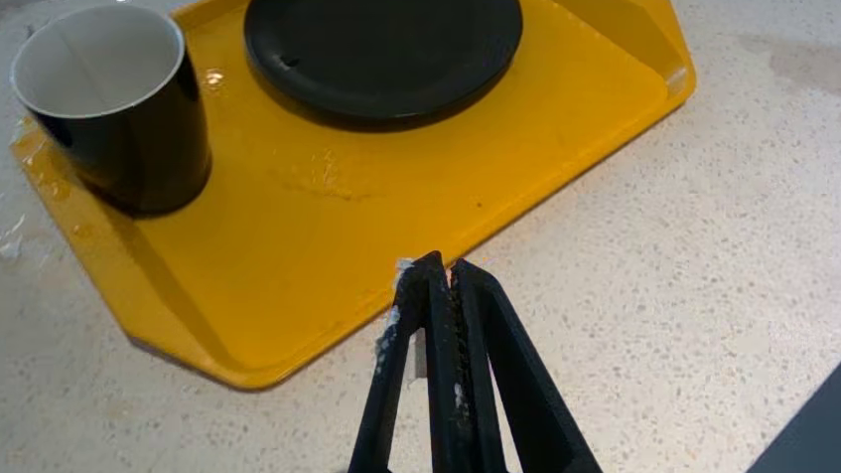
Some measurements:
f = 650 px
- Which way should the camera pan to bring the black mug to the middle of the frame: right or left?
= left
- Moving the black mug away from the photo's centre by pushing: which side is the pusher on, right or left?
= right
